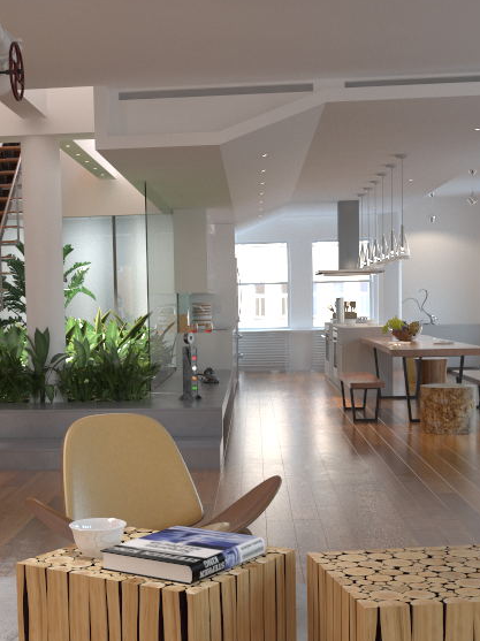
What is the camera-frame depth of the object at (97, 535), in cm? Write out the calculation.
Opposite edges: (69, 525), (125, 525)
Physical size parallel to the image plane: about 14.9 cm
Apparent size = 125 - 69 = 56 px
Focal length: about 1020 px
Depth = focal length * physical size / apparent size = 1020 * 14.9 / 56 = 271.4 cm
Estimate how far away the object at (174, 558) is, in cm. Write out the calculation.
Opposite edges: (102, 555), (265, 545)
Physical size parallel to the image plane: about 41.4 cm
Apparent size = sqrt((265 - 102)^2 + (555 - 545)^2) = 163 px
Depth = focal length * physical size / apparent size = 1020 * 41.4 / 163 = 259.1 cm
